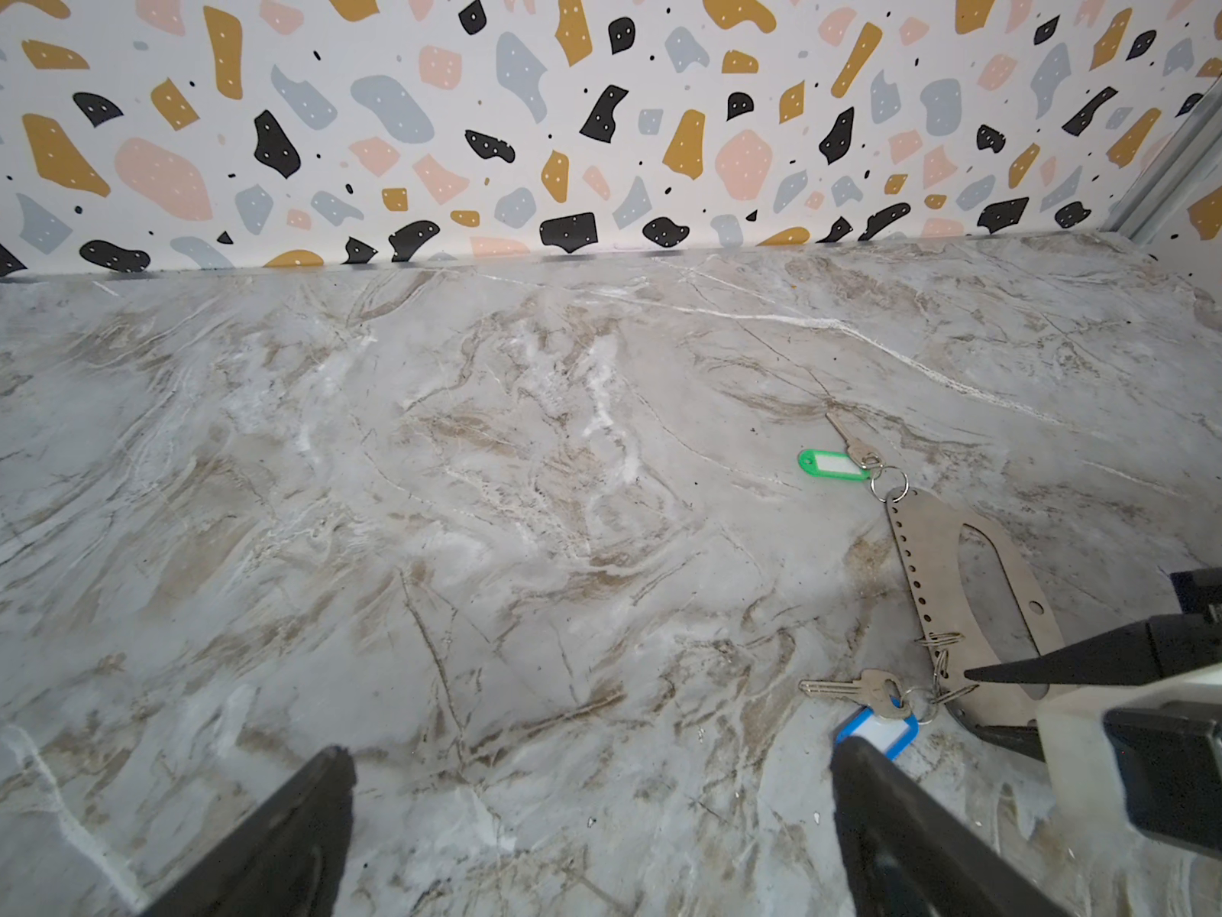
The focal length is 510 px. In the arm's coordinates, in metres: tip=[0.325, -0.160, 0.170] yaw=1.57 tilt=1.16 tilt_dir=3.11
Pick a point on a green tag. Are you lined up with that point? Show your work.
Green tag: at (819, 463)
Going straight down, the gripper lands at: (557, 869)
Error right in the picture ≈ 0.175 m
Error up in the picture ≈ 0.212 m
Picture right, in the arm's axes = (cos(yaw), sin(yaw)) = (cos(1.57), sin(1.57)) = (0.001, 1.000)
Picture up, in the arm's axes = (-sin(yaw), cos(yaw)) = (-1.000, 0.001)
Move = error right * picture right + error up * picture up = 0.175 * (0.001, 1.000) + 0.212 * (-1.000, 0.001) = (-0.212, 0.175) m
Target = tip + move = (0.325, -0.160) + (-0.212, 0.175) = (0.113, 0.015) m
Length of the move = sqrt((-0.212)^2 + 0.175^2) = 0.275 m
Lined up (within 0.02 m)? 0.275 >= 0.02, so no
